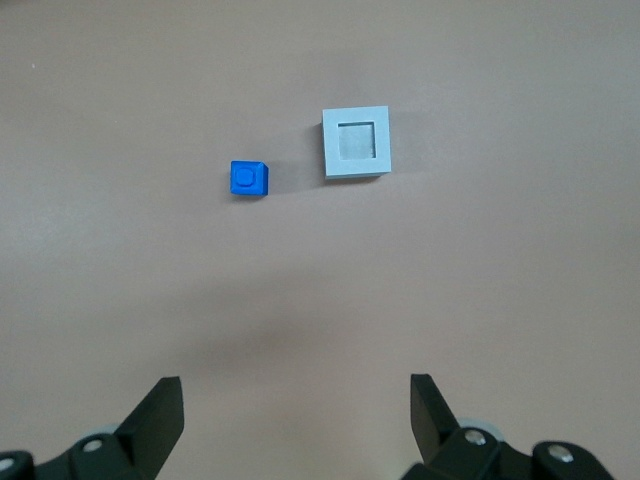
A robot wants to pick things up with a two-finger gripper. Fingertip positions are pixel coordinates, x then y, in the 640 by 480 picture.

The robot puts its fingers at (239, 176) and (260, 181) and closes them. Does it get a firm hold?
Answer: No

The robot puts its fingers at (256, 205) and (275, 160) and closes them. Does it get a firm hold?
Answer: Yes

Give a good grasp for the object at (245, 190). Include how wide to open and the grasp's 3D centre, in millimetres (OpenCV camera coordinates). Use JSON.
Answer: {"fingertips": [[227, 177], [273, 181]], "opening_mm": 67, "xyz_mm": [-107, -89, 558]}

